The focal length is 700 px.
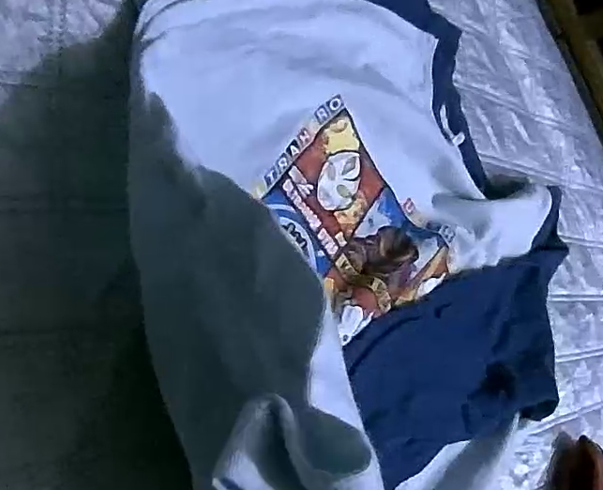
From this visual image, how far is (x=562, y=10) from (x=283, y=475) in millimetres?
1010

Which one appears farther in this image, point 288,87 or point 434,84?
point 434,84

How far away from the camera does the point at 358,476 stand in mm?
128

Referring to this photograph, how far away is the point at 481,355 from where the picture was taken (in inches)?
17.25

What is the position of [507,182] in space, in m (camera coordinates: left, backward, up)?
(-0.147, -0.496, 0.049)

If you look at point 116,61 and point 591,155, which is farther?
point 591,155

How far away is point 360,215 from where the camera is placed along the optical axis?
0.376 meters

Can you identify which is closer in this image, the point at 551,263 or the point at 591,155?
the point at 551,263

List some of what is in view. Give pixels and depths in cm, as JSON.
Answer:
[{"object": "pale blue shirt", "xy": [258, 74], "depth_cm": 33.4}]

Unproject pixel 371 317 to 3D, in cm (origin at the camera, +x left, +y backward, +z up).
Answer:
(-3.7, -36.6, -3.8)

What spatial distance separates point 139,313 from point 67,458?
0.065 meters

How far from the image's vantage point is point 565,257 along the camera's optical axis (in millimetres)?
511

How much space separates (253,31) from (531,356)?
0.288 m

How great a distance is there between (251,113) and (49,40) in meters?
0.103

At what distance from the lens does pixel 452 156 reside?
42.9cm

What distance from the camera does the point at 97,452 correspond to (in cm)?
26.0

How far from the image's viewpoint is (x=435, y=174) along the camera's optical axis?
422mm

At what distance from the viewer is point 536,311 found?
478mm
